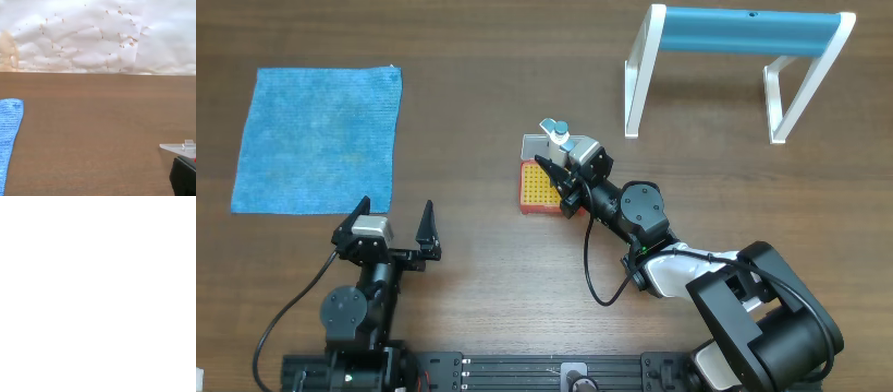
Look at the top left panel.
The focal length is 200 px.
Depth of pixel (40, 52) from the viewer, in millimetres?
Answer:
581 millimetres.
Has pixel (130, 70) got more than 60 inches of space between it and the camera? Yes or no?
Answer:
No.
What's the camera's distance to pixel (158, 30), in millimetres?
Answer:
632 millimetres.
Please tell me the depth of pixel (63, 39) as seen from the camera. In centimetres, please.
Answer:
57.9 centimetres.
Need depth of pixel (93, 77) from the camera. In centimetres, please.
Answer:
61.7 centimetres.
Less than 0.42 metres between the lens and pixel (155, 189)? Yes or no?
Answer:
Yes.
